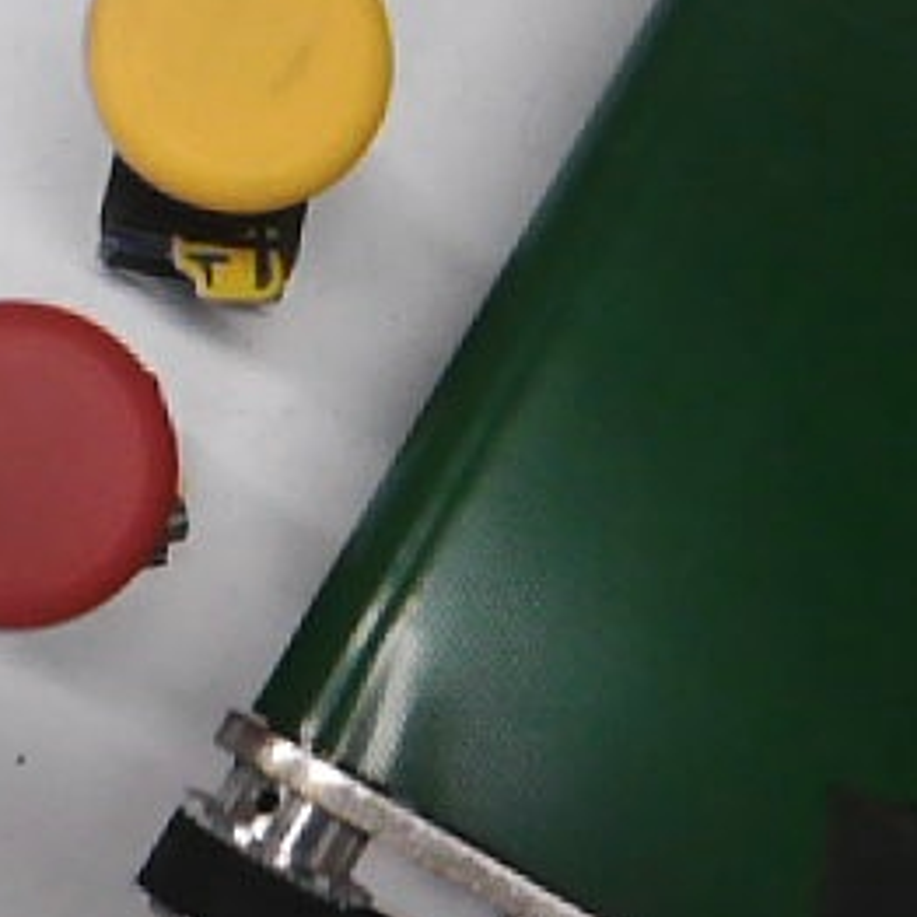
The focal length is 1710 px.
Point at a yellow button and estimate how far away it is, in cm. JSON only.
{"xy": [243, 43], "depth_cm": 21.2}
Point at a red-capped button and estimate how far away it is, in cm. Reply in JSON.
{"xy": [8, 456], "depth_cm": 20.1}
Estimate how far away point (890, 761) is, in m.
0.220
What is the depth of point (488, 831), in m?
0.211
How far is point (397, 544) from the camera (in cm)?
21.5
